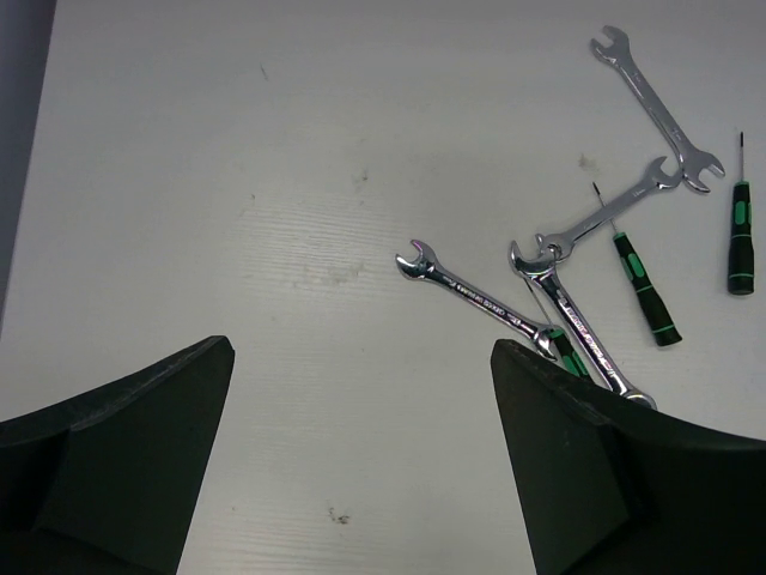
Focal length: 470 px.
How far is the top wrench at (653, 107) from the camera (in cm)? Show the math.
Physical size ≈ 13.8 cm
Edges: (608, 45), (700, 171)
Size in pixels = √((700 - 608)² + (171 - 45)²) = 156 px
Depth = focal length · physical size / size in pixels = 470 · 13.8 / 156 = 41.6 cm
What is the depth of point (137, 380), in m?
0.104
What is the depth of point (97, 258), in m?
0.385
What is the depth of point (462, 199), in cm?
39.5
